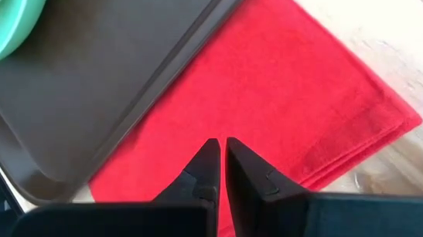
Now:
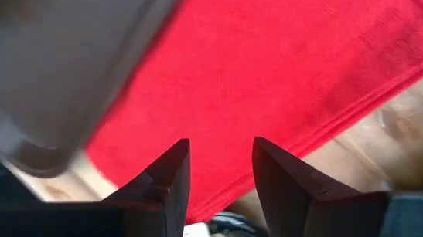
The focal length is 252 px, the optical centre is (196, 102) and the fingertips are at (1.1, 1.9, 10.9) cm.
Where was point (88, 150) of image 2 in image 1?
[92, 185]
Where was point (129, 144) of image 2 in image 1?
[132, 183]
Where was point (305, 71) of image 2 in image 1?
[288, 130]
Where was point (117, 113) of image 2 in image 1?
[125, 154]
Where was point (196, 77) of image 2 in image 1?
[197, 127]
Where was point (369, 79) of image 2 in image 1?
[340, 142]
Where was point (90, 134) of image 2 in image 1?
[97, 170]
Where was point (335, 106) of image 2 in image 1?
[314, 164]
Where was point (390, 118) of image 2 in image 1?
[364, 181]
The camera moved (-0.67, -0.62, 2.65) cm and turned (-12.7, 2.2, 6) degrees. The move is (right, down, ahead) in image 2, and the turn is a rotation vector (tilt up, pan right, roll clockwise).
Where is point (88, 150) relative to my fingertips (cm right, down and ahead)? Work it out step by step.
In image 1: (92, 185)
Lens distortion: small
Without the rotation = (92, 185) rotated by (12.7, -2.2, -6) degrees = (92, 138)
Shift in y = 138 − 150 = -12 px
Pixels from centre = 138 − 102 = 36 px
Depth = (focal length × move down − pixels from centre × move ahead) ÷ shift = (252 × (-0.62) − 36 × 2.65) ÷ (-12) = (-156.24 − 95.4) ÷ (-12) = -251.64 ÷ (-12) = 21.0 cm
Right of the camera = (x − centre x) × depth ÷ focal length = (88 − 196) × 21.0 ÷ 252 = -9.0 cm
Down from the camera = (y − centre y) × depth ÷ focal length = (150 − 102) × 21.0 ÷ 252 = 4.0 cm
From the fingertips = (right, down, depth) − fingertips = (-9.0, 4.0, 21.0) − (1.1, 1.9, 10.9) = (-10.1, 2.1, 10.1) cm
Would the fingertips close on that exact spot? no
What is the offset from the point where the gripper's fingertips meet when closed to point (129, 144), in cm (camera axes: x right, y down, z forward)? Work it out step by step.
In image 1: (132, 183)
Lens distortion: small
Without the rotation = (132, 183) rotated by (12.7, -2.2, -6) degrees = (131, 132)
Shift in y = 132 − 144 = -12 px
Pixels from centre = 132 − 102 = 30 px
Depth = (focal length × move down − pixels from centre × move ahead) ÷ shift = (252 × (-0.62) − 30 × 2.65) ÷ (-12) = (-156.24 − 79.5) ÷ (-12) = -235.74 ÷ (-12) = 19.6 cm
Right of the camera = (x − centre x) × depth ÷ focal length = (129 − 196) × 19.6 ÷ 252 = -5.2 cm
Down from the camera = (y − centre y) × depth ÷ focal length = (144 − 102) × 19.6 ÷ 252 = 3.3 cm
From the fingertips = (right, down, depth) − fingertips = (-5.2, 3.3, 19.6) − (1.1, 1.9, 10.9) = (-6.3, 1.4, 8.7) cm
Would the fingertips close on that exact spot? no
